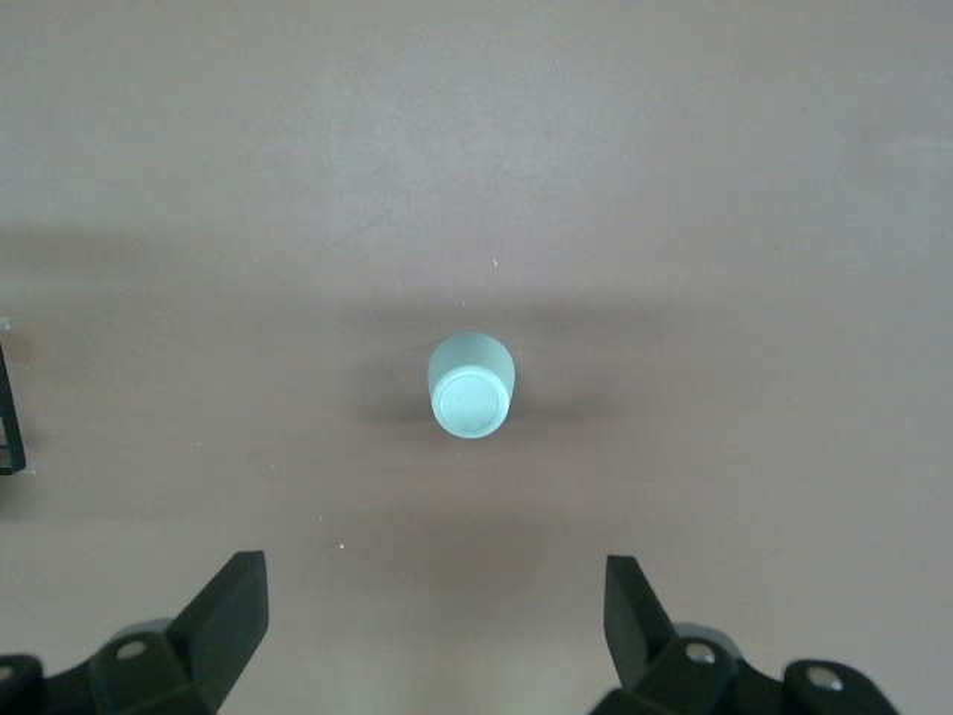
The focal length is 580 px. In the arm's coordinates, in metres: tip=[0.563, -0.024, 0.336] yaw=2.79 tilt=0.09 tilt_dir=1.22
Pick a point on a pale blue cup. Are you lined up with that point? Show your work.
Pale blue cup: pixel (471, 373)
Where the gripper would land: (461, 369)
Error right in the picture: about 0.007 m
Error up in the picture: about -0.002 m
Picture right, in the arm's axes = (cos(yaw), sin(yaw)) = (cos(2.79), sin(2.79)) = (-0.939, 0.344)
Picture up, in the arm's axes = (-sin(yaw), cos(yaw)) = (-0.344, -0.939)
Move = error right * picture right + error up * picture up = 0.007 * (-0.939, 0.344) + (-0.002) * (-0.344, -0.939) = (-0.006, 0.004) m
Goal = tip + move = (0.563, -0.024) + (-0.006, 0.004) = (0.557, -0.020) m
Distance to move = sqrt((-0.006)^2 + 0.004^2) = 0.007 m
Lined up (within 0.02 m)? 0.007 < 0.02, so yes
